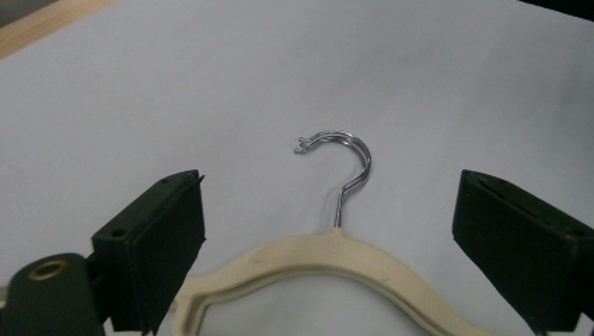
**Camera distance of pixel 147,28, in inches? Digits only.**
12.1

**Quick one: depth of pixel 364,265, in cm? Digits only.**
17.4

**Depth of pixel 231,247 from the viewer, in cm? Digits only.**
18.8

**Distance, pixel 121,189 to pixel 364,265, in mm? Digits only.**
170

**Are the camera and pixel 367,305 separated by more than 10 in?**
No

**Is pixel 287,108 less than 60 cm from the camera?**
Yes

